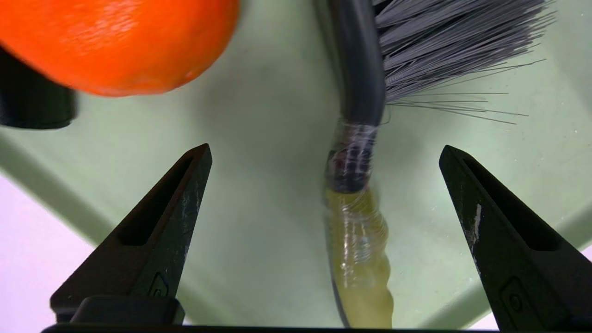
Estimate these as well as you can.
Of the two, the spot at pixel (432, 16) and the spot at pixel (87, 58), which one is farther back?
The spot at pixel (432, 16).
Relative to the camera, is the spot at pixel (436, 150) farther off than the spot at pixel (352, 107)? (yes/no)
Yes.
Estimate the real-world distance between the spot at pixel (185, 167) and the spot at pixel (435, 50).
Approx. 3.9 inches.
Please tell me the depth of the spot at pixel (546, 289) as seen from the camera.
Approx. 2.5 inches.
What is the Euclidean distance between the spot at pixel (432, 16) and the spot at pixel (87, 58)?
Approx. 4.2 inches.
